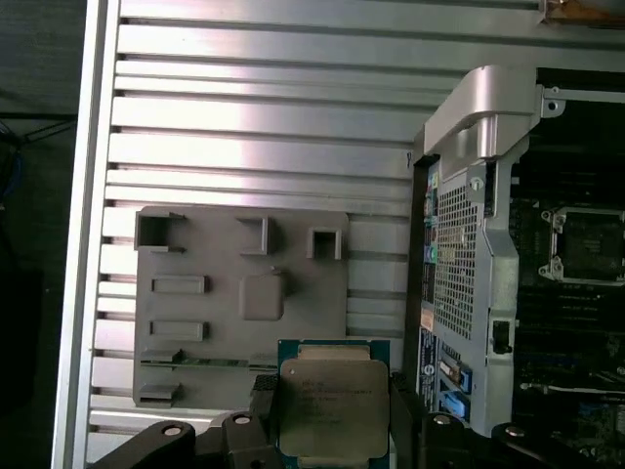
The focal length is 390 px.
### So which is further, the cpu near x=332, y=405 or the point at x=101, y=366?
point at x=101, y=366

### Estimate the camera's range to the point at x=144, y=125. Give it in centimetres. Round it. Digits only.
41

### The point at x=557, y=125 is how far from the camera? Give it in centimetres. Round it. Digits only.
30

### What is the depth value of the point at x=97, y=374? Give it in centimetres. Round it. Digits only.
41

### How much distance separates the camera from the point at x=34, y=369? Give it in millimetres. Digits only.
1249

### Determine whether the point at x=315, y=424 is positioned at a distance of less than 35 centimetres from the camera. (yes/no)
Yes.

